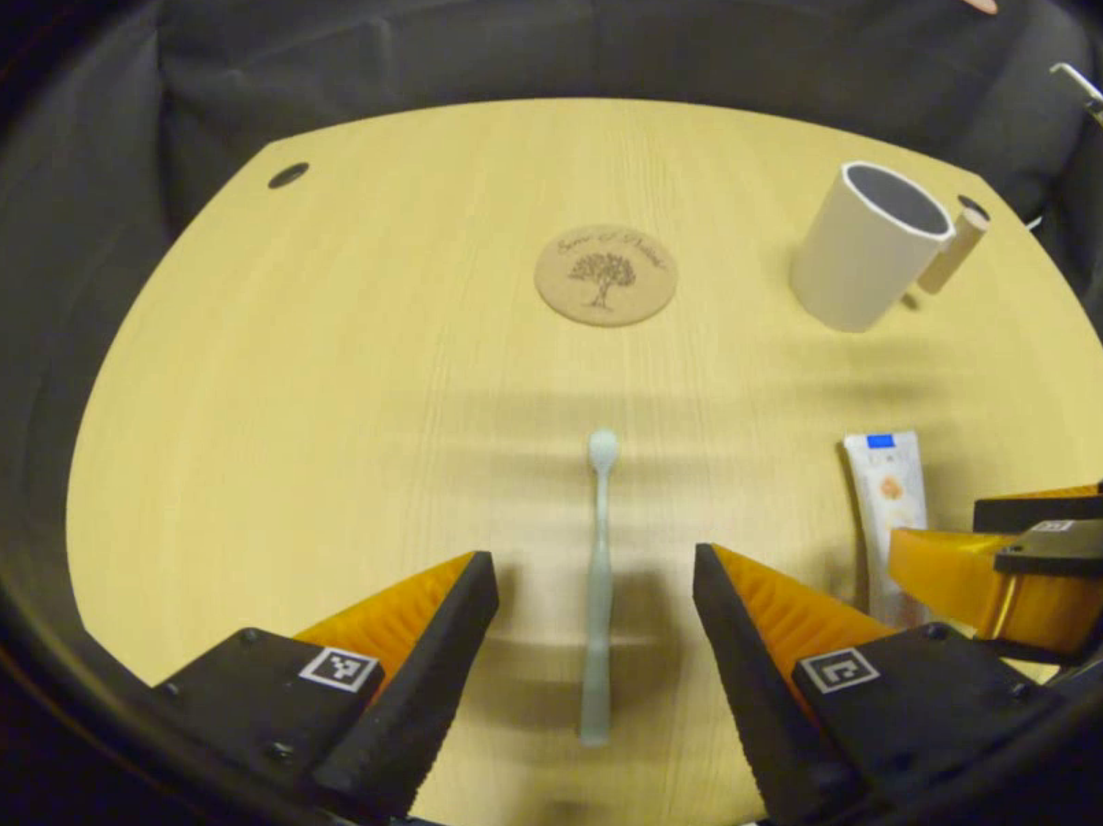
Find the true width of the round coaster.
I'd put it at 94 mm.
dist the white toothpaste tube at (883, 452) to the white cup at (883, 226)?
Best guess: 144 mm.
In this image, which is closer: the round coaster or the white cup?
The white cup is nearer.
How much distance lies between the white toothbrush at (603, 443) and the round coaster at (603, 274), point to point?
Roughly 129 mm in a straight line.
